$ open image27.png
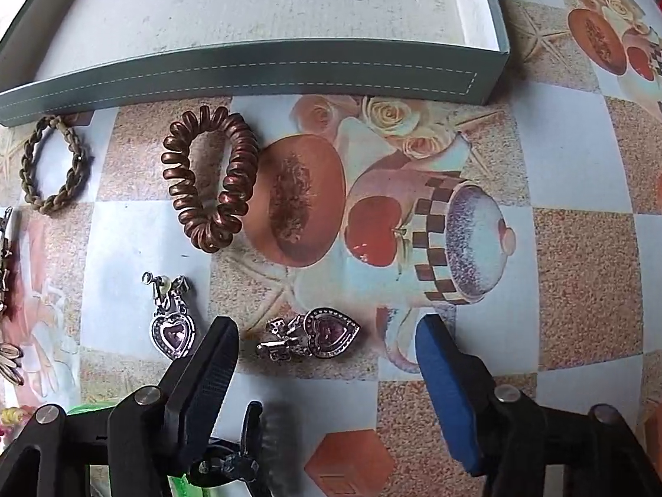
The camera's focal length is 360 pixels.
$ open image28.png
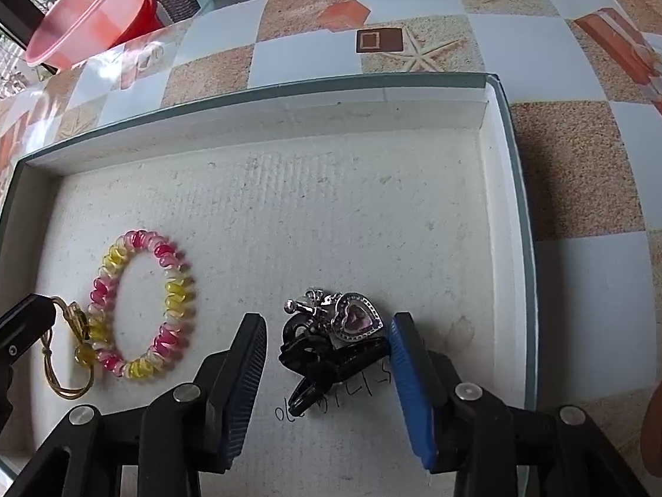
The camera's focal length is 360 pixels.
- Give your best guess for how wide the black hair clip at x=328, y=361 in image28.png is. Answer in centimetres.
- 3.9 centimetres
